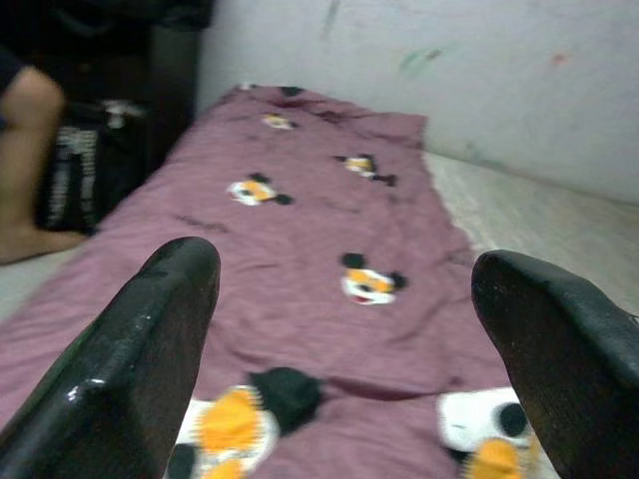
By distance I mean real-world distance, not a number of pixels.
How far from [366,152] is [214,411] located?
0.93 m

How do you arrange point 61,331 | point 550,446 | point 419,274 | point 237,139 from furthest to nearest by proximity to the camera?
point 237,139 → point 419,274 → point 61,331 → point 550,446

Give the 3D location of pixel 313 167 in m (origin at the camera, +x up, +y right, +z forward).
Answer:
(0.187, -0.024, 1.040)

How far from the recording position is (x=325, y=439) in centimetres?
39.7

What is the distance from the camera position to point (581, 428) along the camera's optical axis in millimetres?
66

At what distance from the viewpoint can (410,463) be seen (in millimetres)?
394

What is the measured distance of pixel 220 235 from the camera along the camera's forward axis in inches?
28.18

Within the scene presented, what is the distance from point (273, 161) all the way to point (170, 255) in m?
0.95

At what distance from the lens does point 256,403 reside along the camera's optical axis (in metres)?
0.44

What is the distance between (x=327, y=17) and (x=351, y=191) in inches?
26.45

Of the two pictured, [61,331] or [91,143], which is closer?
[61,331]

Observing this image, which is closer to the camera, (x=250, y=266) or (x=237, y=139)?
(x=250, y=266)

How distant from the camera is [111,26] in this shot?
3.079 ft

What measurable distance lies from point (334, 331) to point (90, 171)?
0.93 metres

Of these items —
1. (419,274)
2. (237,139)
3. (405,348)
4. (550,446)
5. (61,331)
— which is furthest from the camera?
(237,139)

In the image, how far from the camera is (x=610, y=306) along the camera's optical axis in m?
0.07

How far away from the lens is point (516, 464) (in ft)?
1.50

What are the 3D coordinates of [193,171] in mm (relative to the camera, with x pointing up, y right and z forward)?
(150, -279, 877)

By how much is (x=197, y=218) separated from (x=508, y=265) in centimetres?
71.2

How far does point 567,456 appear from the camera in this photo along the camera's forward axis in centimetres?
7.0

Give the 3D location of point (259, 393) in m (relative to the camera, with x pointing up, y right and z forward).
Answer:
(-0.169, -0.070, 0.447)

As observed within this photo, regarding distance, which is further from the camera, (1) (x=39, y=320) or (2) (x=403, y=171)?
(2) (x=403, y=171)

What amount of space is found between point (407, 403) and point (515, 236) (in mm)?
726
